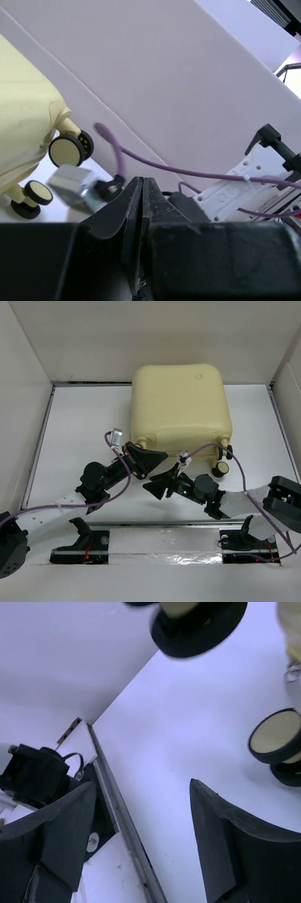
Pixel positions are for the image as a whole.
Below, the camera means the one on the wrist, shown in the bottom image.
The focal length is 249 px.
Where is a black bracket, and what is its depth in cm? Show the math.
Location: (37, 774)
Endpoints: (19, 801), (51, 749)
Size in pixels = √((51 - 19)² + (801 - 749)²) = 61 px
Real size ≈ 8.3 cm
Distance = focal length · real size / size in pixels = 249 · 8.3 / 61 = 33.9 cm
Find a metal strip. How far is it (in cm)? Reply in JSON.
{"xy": [118, 809], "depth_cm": 38.4}
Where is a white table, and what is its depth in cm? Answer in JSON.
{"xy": [200, 714], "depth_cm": 36.1}
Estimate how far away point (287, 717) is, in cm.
21.2
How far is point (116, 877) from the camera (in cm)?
31.2
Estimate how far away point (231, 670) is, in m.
0.365
